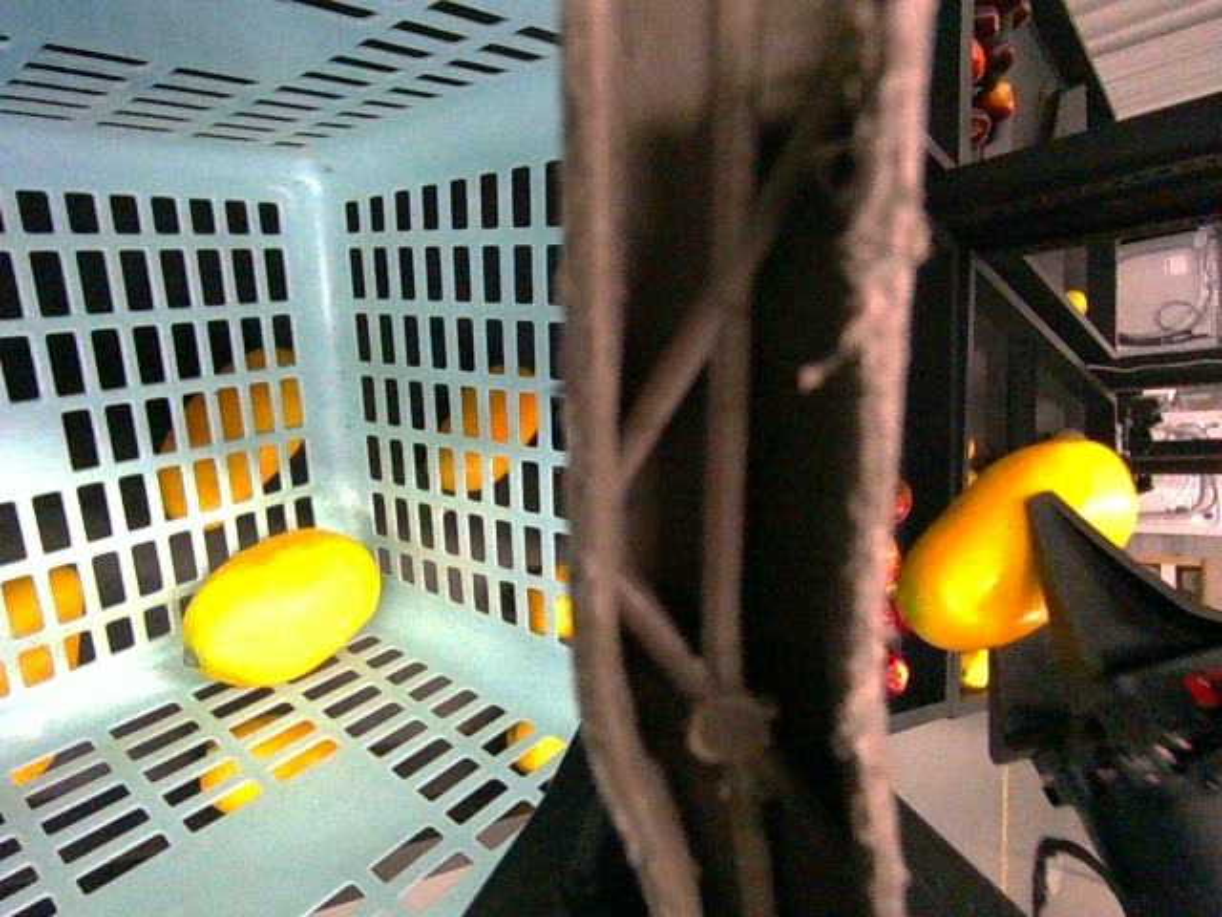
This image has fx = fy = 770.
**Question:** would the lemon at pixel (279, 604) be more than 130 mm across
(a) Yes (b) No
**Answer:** b

